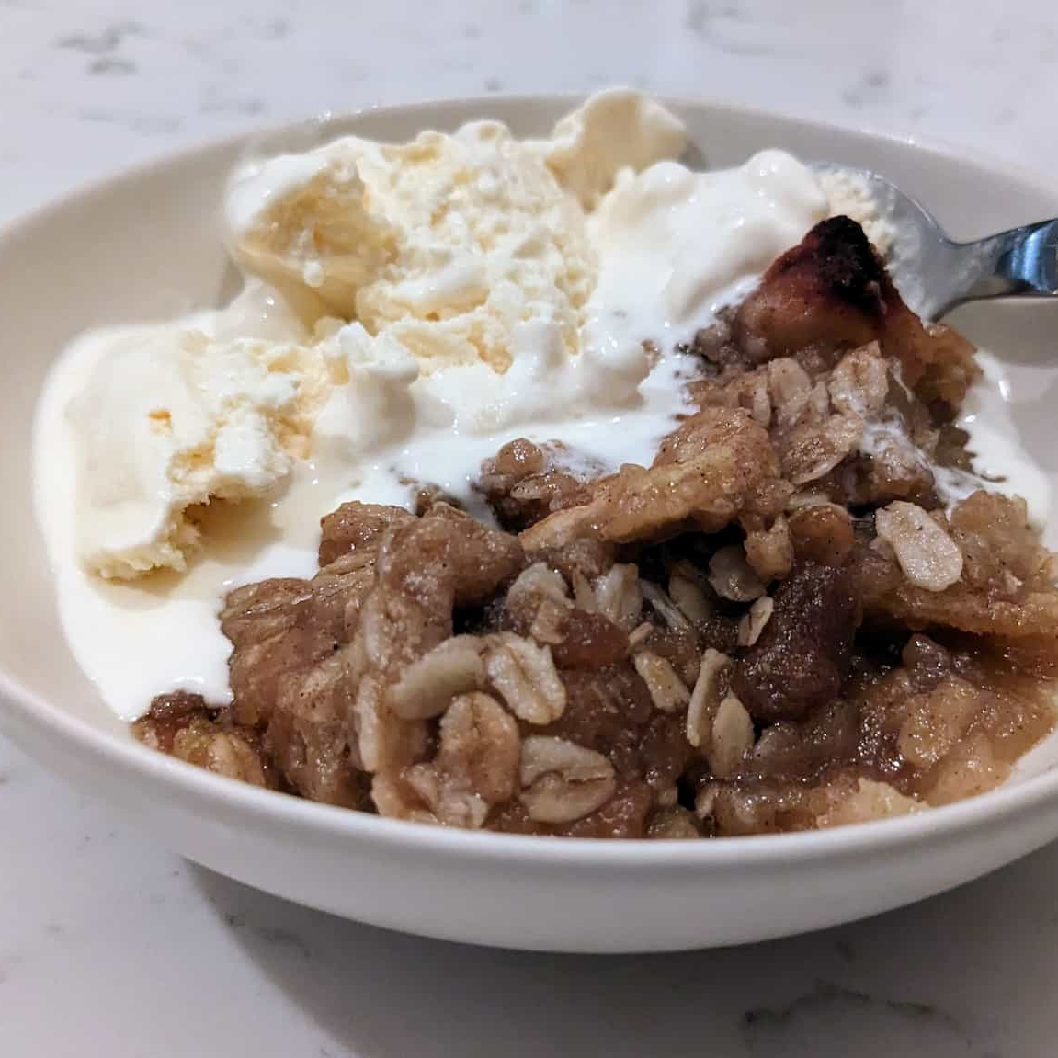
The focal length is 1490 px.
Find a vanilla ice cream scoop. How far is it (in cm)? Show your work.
Location: (179, 437)
Opposite edges: (74, 535), (292, 343)
Span in the image = sqrt((292 - 74)**2 + (535 - 343)**2) = 290 px
Actual span ~ 3.6 cm
Depth = focal length * actual span / span in the image = 1490 * 3.6 / 290 = 18.5 cm
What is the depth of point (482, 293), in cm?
20.1
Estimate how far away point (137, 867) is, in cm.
15.7
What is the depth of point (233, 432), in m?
0.183
